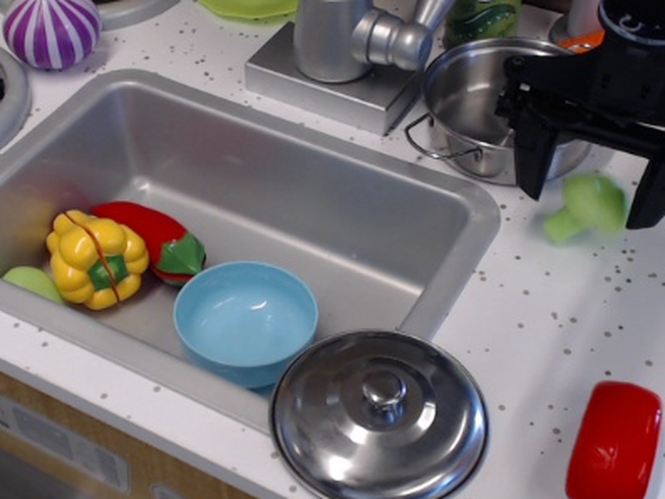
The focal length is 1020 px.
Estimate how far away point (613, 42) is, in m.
0.400
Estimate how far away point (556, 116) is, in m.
0.448
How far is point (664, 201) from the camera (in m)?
0.449
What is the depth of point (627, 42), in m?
0.388
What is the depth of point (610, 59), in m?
0.406
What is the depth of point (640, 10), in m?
0.386
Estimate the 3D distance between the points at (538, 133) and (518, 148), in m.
0.014
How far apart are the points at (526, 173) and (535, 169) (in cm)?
0.5
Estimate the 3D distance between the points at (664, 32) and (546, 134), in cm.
7.5
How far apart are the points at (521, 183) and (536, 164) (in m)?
0.016
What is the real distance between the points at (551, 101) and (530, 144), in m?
0.021
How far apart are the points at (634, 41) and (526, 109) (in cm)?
6.8
